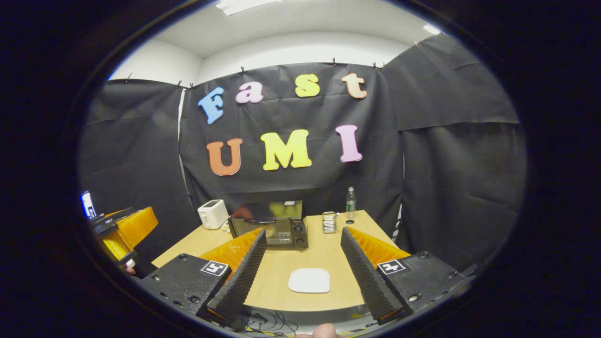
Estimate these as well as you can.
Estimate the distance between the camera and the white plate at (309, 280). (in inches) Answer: 16.5 inches.
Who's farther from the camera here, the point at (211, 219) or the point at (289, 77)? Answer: The point at (289, 77).
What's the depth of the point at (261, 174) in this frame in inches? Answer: 44.1 inches.
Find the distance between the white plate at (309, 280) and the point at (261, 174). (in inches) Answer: 35.1 inches.
